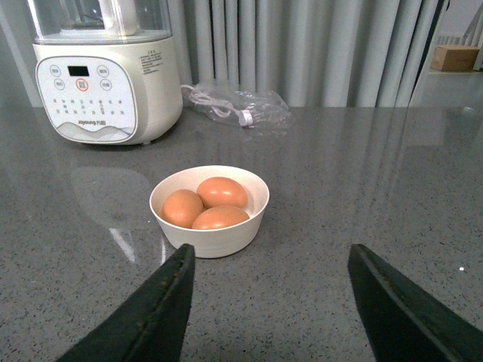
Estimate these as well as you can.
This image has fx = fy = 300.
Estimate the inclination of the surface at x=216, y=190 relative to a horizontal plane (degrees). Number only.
31
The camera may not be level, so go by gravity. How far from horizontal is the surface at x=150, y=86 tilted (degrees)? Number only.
88
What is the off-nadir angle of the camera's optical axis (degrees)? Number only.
60
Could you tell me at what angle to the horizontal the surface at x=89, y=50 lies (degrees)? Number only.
60
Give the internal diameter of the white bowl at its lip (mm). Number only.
109
